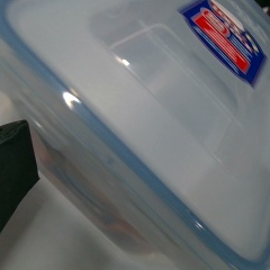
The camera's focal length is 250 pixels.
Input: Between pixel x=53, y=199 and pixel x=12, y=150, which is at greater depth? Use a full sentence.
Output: Of the two, pixel x=53, y=199 and pixel x=12, y=150, the farther is pixel x=53, y=199.
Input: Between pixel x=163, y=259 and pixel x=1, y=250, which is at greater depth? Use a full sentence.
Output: Of the two, pixel x=163, y=259 and pixel x=1, y=250, the farther is pixel x=163, y=259.
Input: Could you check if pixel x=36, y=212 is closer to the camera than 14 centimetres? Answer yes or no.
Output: yes
